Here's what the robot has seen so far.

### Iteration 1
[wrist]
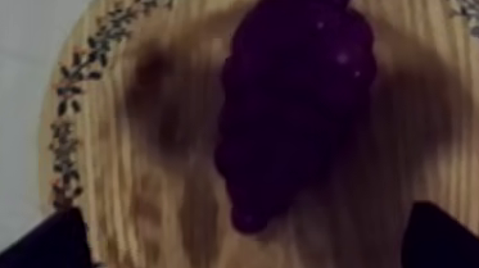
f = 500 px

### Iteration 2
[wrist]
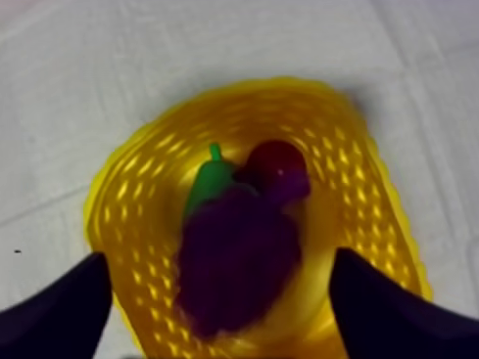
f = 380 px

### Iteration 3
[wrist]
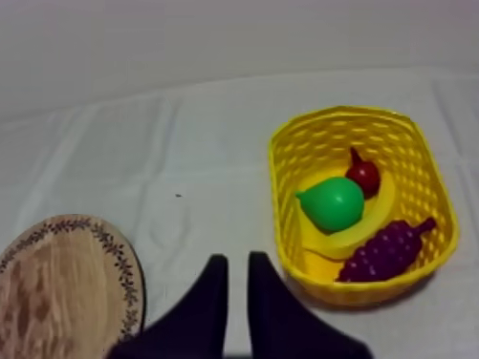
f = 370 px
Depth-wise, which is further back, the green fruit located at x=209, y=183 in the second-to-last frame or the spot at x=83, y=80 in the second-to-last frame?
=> The spot at x=83, y=80 in the second-to-last frame
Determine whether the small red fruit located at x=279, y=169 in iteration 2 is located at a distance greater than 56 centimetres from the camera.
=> No
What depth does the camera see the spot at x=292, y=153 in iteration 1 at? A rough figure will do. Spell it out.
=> Twenty centimetres
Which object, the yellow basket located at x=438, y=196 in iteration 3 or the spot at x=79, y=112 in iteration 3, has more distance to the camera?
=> The spot at x=79, y=112 in iteration 3
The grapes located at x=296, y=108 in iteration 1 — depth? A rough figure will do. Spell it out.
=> Twenty centimetres
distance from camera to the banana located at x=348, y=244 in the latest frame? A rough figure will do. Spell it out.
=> Forty centimetres
